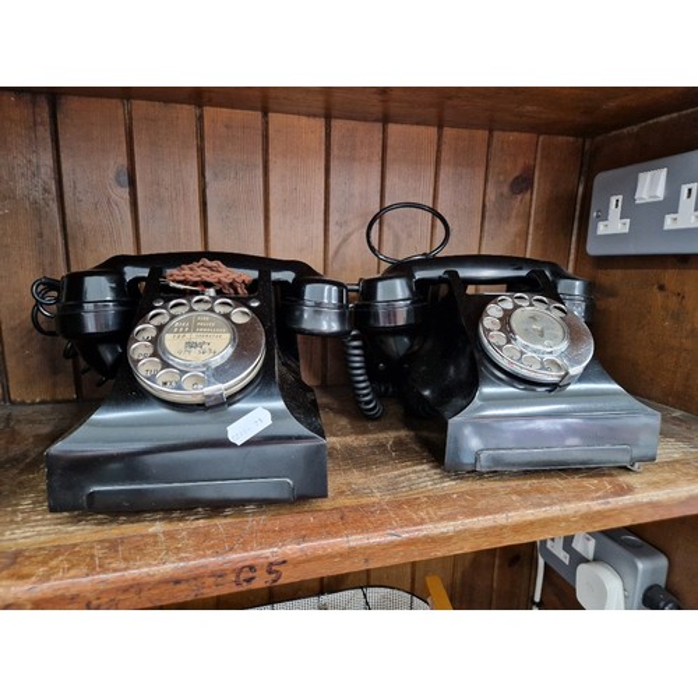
Looking at this picture, how long is the white label tag at column 249, row 426? I need it in cm. Leave out the unit.
3.2
Quick check: width of the circular rotary dial at column 196, row 349? I need it in cm. Leave out the unit.
9.6
Set the gripper width for the black coiled cord at column 360, row 376: how wide is it? I need it in cm. Leave out the unit.
1.8
Which is nearer in depth, the black coiled cord at column 360, row 376 or the circular rotary dial at column 196, row 349?
circular rotary dial
For this image, determine the depth of the dial number ring at column 535, row 338. I need it in cm. Leave out the unit.
42.5
